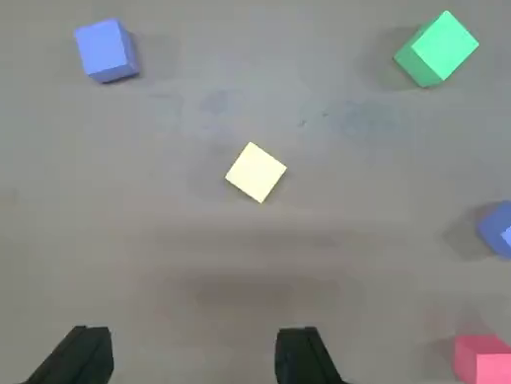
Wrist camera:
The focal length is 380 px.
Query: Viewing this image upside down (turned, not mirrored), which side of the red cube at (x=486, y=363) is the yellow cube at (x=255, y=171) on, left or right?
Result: right
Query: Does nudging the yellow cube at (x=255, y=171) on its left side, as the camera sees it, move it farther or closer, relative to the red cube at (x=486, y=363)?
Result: closer
